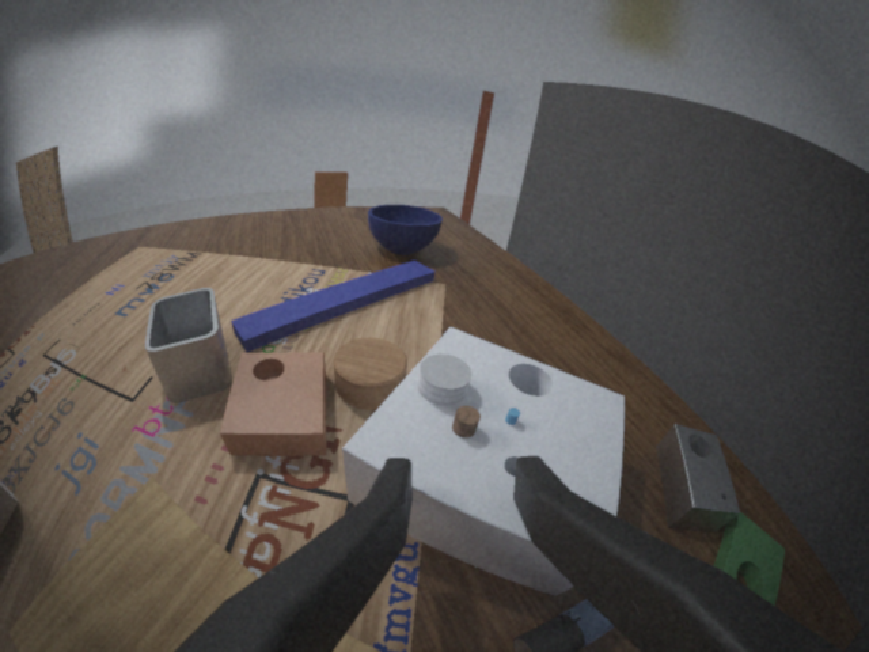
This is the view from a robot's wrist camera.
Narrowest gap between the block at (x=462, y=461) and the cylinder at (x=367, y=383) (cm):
1.5
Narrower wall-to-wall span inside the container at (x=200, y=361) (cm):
4.5
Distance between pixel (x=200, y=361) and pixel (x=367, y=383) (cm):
10.8
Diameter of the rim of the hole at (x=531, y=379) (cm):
2.6
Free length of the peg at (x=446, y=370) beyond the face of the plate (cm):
1.1
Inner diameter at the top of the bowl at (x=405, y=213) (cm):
8.4
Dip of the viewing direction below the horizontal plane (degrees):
34
